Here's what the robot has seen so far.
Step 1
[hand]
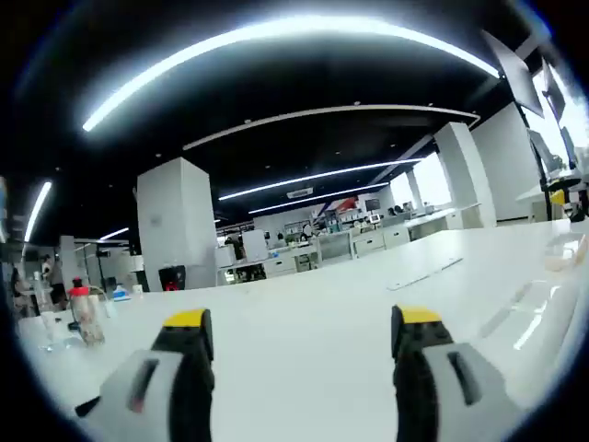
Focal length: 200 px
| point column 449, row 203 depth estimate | 4.17 metres |
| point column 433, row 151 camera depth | 4.48 metres |
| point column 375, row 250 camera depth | 2.34 metres |
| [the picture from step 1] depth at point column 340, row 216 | 4.85 metres |
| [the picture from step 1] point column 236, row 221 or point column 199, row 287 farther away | Point column 236, row 221 |
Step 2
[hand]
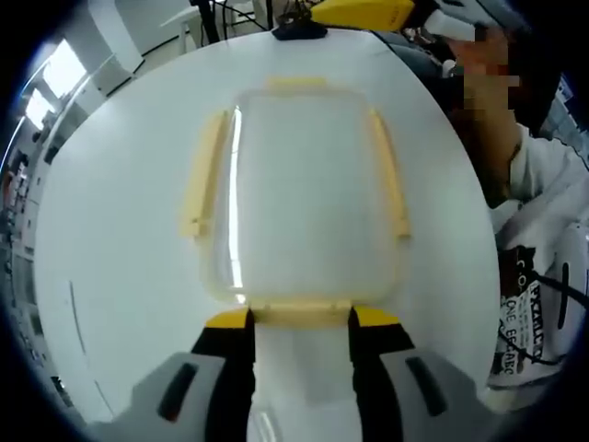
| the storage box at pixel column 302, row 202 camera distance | 0.14 metres |
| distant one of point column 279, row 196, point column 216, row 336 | Point column 279, row 196 |
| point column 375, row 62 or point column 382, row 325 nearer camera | Point column 382, row 325 |
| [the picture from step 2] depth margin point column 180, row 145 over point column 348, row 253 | 0.03 metres |
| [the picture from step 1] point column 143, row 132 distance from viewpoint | 1.82 metres |
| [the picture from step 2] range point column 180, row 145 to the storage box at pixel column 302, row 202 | 0.14 metres |
